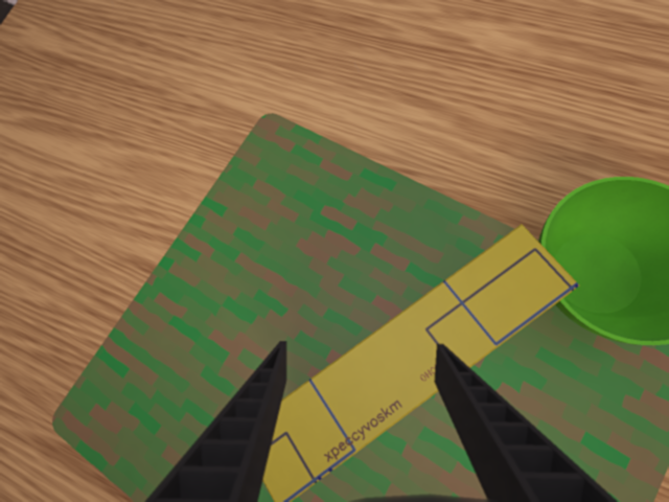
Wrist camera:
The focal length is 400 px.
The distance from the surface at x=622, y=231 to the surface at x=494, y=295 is 7 inches.
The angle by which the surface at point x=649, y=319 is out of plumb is 31°.
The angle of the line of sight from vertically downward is 17°.
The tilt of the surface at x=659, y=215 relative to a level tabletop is 68°.
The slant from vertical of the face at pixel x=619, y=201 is 23°.
